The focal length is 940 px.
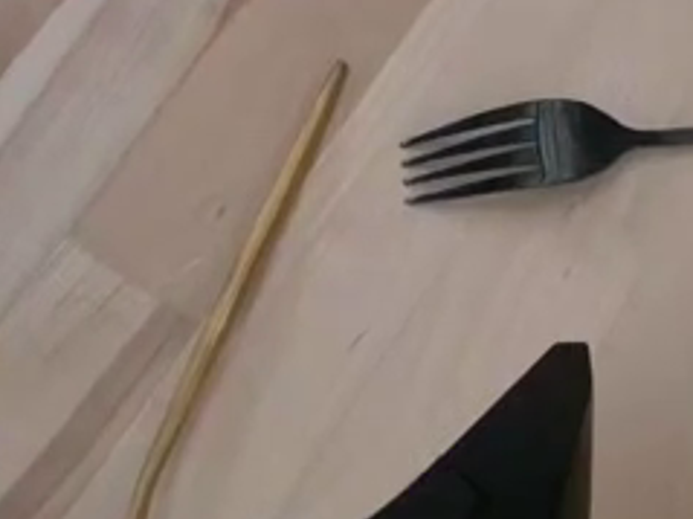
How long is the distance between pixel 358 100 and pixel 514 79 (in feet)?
0.15

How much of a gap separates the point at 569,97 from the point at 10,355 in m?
0.17

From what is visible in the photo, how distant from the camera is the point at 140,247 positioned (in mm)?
280

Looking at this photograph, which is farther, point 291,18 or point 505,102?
point 291,18

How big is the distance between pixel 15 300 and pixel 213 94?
0.08 m

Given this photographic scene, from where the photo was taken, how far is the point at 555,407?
0.08 m

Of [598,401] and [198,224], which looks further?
[198,224]

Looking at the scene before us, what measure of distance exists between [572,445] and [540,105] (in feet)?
0.60

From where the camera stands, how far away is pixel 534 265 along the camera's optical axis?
0.25m

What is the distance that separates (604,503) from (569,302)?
0.05m

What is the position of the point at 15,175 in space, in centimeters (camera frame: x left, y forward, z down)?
(9.2, 29.3, -2.5)

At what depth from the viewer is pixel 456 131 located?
25.9cm

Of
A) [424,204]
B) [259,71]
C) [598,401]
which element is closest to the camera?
[598,401]

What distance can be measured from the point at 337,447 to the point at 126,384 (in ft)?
0.20

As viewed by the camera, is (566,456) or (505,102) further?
(505,102)

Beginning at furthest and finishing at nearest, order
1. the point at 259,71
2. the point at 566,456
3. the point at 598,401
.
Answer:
the point at 259,71
the point at 598,401
the point at 566,456

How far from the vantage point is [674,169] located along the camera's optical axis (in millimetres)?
248

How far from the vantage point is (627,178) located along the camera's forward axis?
9.89 inches

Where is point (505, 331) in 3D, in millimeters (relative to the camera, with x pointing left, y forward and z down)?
(-43, 251, 20)

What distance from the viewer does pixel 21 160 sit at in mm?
294

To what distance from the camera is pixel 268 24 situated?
0.28m

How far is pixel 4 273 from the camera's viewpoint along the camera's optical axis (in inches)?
11.32

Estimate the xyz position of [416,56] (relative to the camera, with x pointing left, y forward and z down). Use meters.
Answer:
(-0.021, 0.273, -0.059)
